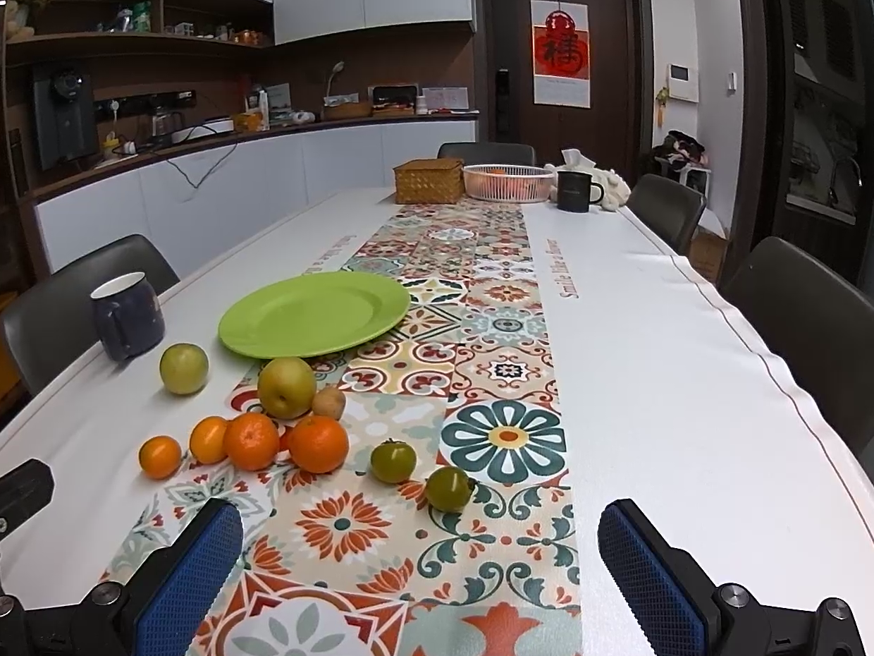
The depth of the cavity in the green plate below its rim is 1.5 centimeters.
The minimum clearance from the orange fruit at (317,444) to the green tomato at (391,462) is 1.9 centimeters.
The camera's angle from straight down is 63 degrees.
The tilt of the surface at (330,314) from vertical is 89 degrees.
